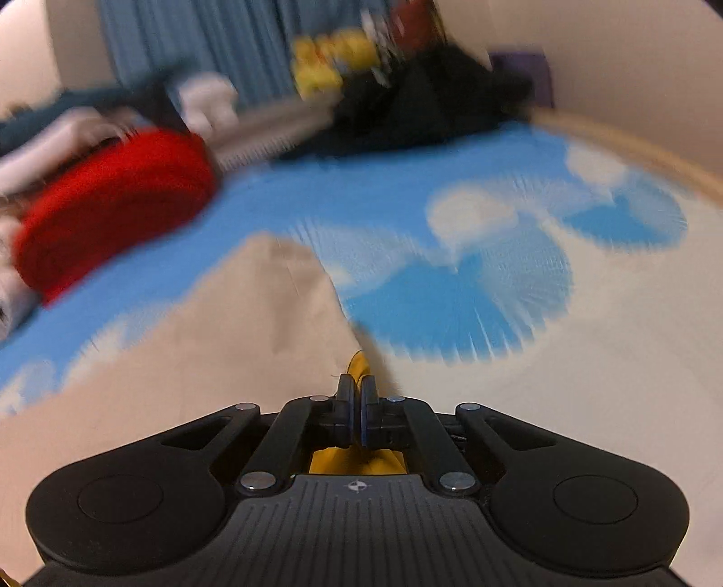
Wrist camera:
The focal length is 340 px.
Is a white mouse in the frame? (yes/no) no
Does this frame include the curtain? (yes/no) yes
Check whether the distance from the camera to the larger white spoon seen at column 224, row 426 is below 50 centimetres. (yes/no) I don't see a larger white spoon.
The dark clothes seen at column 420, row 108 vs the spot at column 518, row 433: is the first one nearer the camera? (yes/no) no
